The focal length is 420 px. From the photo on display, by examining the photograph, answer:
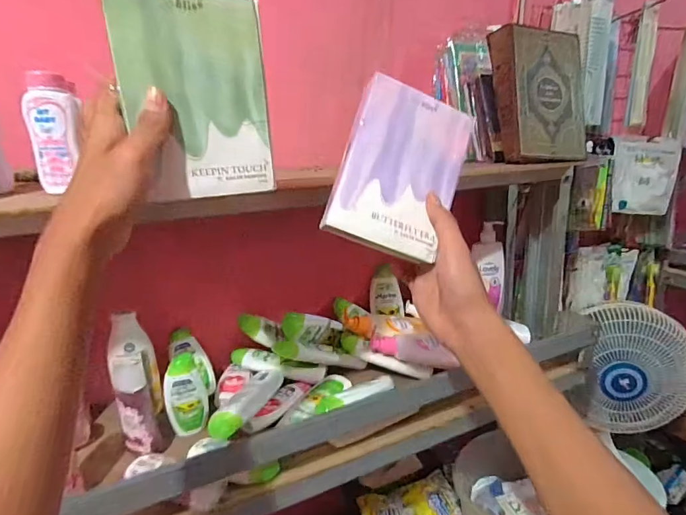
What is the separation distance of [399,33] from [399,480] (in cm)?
90.3

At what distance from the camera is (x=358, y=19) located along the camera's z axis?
799 mm

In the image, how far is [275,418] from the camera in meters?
0.635

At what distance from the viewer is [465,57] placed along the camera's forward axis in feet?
2.634

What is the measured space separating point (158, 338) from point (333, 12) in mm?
694

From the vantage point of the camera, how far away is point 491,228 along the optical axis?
827 mm

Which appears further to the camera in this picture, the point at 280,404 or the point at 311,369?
the point at 311,369

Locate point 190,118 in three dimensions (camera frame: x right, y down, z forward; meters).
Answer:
(-0.120, -0.110, 0.349)

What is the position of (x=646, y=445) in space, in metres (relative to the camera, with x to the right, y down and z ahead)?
(1.093, 0.678, 1.428)

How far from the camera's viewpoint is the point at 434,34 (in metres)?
0.819

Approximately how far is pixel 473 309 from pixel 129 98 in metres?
0.309

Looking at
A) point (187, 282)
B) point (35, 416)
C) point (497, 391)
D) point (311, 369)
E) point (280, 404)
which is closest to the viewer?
point (35, 416)

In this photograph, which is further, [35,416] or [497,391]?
[497,391]

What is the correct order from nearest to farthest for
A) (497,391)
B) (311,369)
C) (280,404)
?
(497,391)
(280,404)
(311,369)

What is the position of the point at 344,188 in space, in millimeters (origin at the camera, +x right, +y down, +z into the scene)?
(2, -61, 381)

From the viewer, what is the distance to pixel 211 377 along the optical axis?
2.358ft

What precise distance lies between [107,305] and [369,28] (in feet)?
2.234

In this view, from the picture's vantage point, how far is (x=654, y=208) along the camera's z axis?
987 millimetres

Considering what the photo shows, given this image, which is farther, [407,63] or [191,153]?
[407,63]

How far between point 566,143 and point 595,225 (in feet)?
0.957

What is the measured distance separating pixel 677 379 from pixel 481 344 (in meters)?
0.920

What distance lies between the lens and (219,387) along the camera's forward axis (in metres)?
0.710

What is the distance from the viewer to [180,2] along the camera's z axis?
12.86 inches
